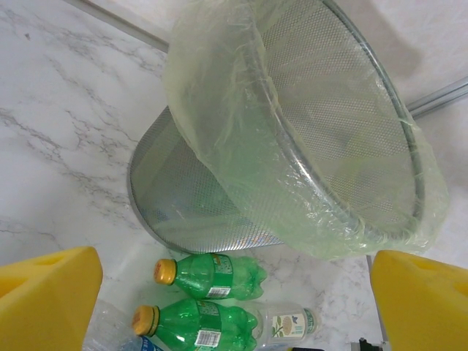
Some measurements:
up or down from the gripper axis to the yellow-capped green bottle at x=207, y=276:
down
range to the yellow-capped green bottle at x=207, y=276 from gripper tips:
11.2 inches
